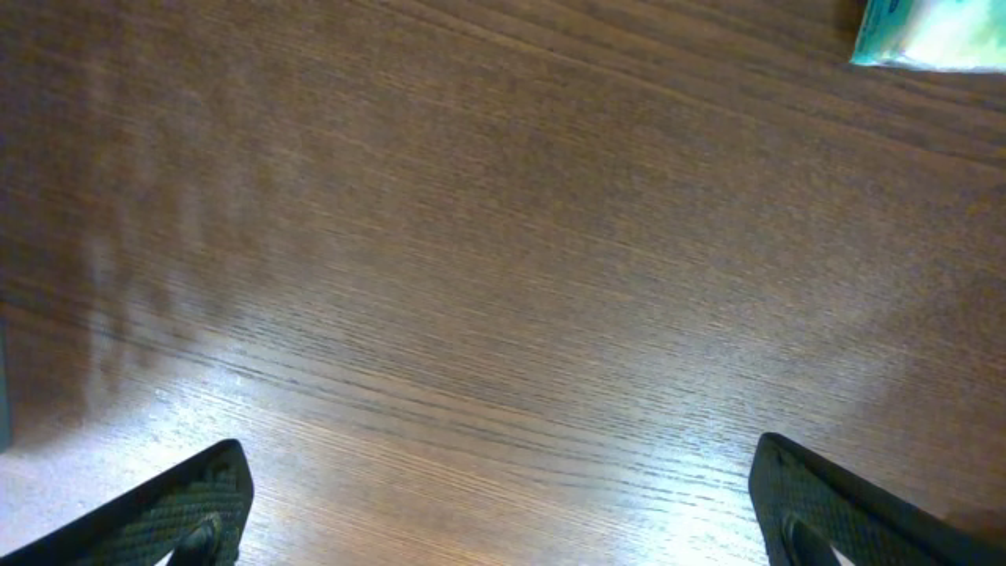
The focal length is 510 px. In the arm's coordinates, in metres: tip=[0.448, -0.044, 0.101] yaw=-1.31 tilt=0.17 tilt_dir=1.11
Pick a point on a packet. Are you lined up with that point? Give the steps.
Packet: pixel (920, 33)
Where the gripper would land: (538, 278)
Gap right in the image ≈ 0.095 m
Gap up in the image ≈ 0.080 m
Image right, in the arm's axes = (cos(yaw), sin(yaw)) = (cos(-1.31), sin(-1.31)) = (0.258, -0.966)
Image up, in the arm's axes = (-sin(yaw), cos(yaw)) = (0.966, 0.258)
Move = gap right · image right + gap up · image up = 0.095 · (0.258, -0.966) + 0.080 · (0.966, 0.258) = (0.102, -0.071) m
Goal = tip + move = (0.448, -0.044) + (0.102, -0.071) = (0.550, -0.115) m
Distance to move = √(0.102² + (-0.071)²) = 0.124 m
Lined up (within 0.02 m)? 0.124 ≥ 0.02, so no
